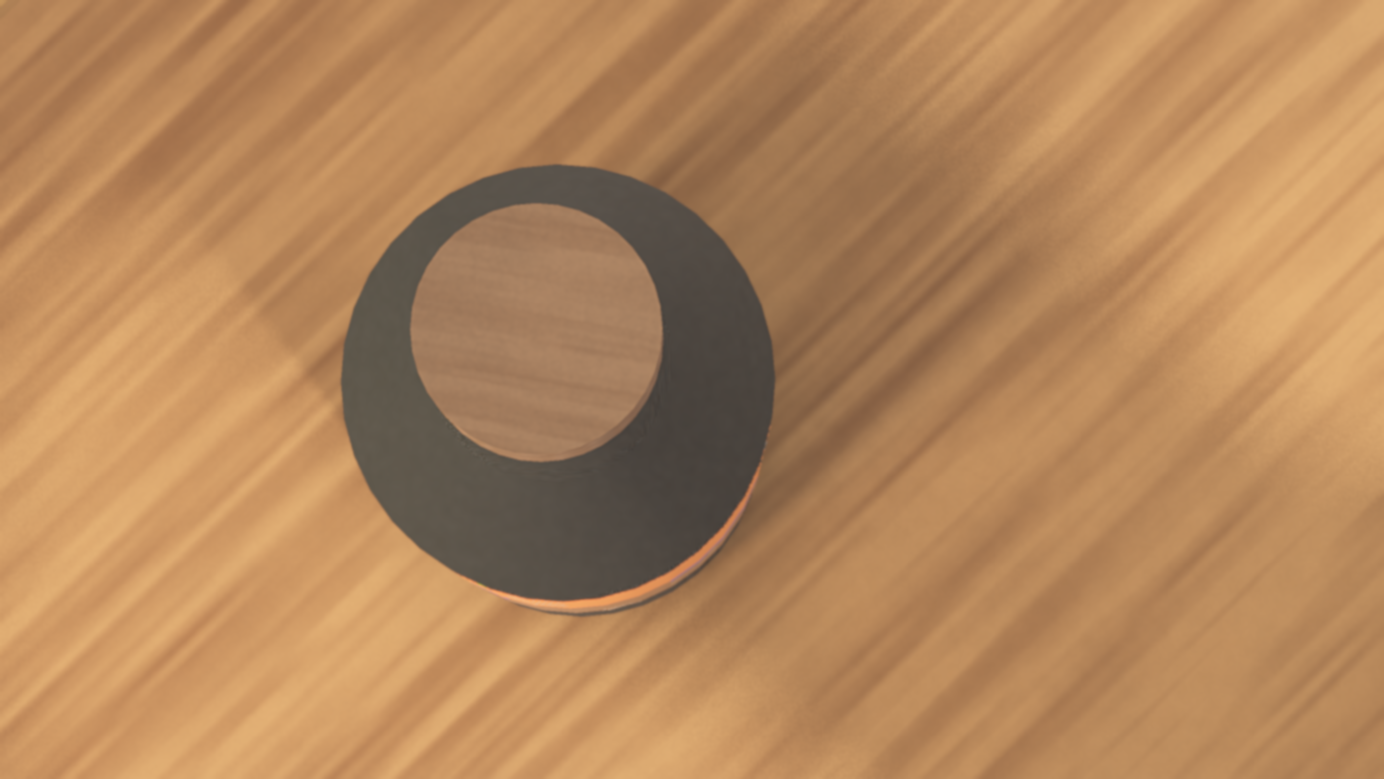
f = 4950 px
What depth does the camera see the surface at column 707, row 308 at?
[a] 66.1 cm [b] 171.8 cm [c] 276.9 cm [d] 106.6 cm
a
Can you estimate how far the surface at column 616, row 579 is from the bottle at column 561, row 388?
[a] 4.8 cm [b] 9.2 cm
b
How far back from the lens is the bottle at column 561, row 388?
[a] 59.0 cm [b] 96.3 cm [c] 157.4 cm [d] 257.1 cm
a
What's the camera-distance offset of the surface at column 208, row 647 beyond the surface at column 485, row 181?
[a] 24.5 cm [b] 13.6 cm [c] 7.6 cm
b
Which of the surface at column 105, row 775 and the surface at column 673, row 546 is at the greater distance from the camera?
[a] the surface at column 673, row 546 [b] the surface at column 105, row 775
b
